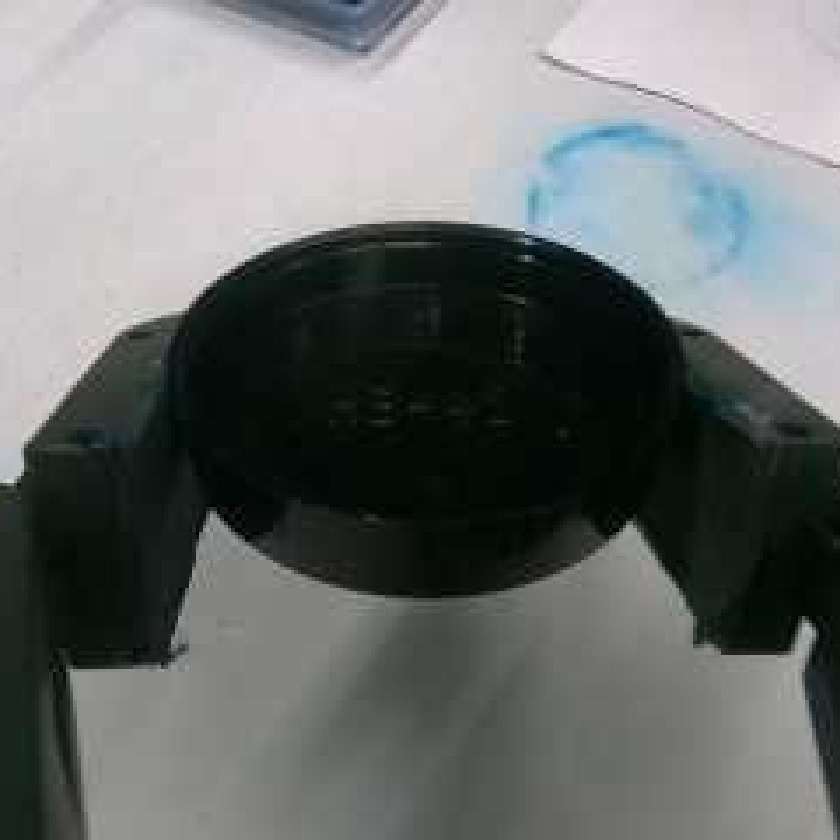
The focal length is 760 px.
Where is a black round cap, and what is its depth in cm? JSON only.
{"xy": [425, 376], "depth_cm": 10.5}
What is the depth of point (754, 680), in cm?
11.7
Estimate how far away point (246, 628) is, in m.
0.133
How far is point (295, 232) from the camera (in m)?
0.174
